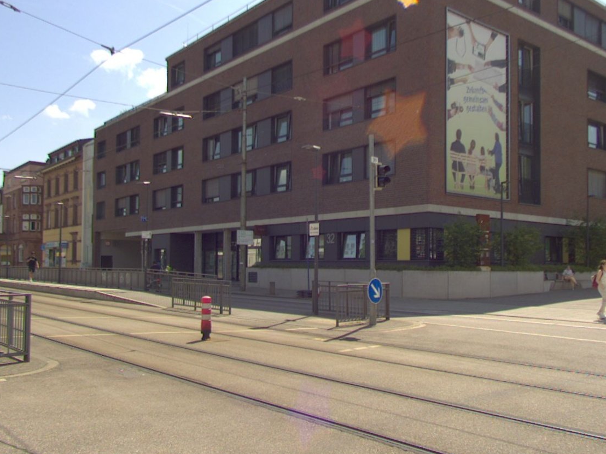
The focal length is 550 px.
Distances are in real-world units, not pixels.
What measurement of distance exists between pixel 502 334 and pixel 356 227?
1612cm

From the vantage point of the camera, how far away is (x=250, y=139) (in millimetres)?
34913

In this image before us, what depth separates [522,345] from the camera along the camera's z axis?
10.1m

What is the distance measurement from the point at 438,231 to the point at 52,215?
52846 mm

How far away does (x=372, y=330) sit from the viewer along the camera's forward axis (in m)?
12.4

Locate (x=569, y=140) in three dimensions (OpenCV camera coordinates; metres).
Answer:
(15.29, -4.85, 31.90)

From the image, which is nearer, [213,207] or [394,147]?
[394,147]

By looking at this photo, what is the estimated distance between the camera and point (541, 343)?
1029 cm

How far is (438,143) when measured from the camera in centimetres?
2490

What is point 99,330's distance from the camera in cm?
1216

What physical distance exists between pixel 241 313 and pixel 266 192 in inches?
698

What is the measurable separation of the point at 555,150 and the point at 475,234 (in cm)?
1139

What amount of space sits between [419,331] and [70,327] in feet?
26.4

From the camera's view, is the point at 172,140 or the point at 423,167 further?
the point at 172,140

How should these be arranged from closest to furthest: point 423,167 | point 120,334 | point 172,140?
1. point 120,334
2. point 423,167
3. point 172,140

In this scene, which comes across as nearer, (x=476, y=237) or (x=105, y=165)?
(x=476, y=237)

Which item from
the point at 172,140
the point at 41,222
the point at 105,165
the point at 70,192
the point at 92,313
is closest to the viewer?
the point at 92,313

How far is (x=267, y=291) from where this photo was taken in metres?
30.6

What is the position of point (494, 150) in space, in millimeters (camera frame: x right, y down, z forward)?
(9502, -3690, 27503)

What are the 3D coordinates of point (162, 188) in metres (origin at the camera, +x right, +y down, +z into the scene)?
(-11.11, -2.93, 43.04)

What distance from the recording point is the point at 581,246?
30.0 meters

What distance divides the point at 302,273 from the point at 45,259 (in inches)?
1883

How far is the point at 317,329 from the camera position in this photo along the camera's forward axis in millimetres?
12476
